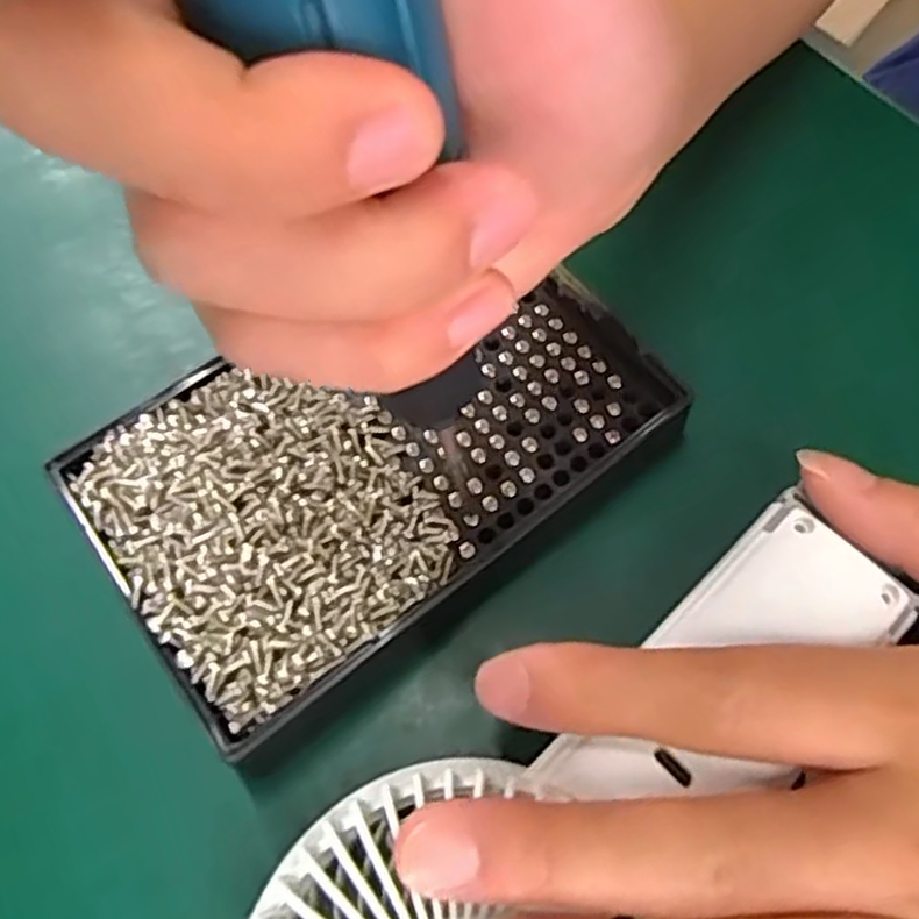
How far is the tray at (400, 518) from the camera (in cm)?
21.5
